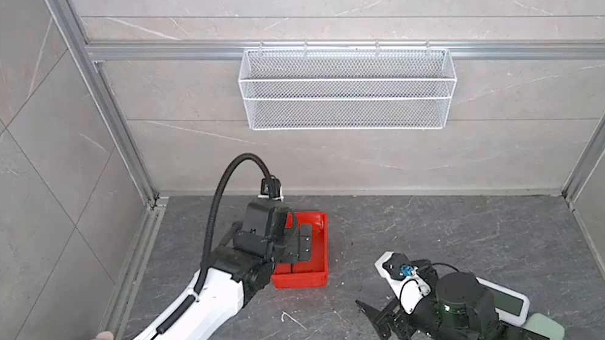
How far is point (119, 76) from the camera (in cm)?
100.4
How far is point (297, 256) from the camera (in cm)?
78.2
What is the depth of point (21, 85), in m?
0.788
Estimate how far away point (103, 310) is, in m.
1.056
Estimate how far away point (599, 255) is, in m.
1.167
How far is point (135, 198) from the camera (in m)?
1.225
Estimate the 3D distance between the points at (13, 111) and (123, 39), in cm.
28.3
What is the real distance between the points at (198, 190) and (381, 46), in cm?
65.4
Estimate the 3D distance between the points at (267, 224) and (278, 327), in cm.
40.4
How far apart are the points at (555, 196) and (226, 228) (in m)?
0.920
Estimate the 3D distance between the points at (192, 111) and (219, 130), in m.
0.079
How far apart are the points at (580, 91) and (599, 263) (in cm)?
44.3
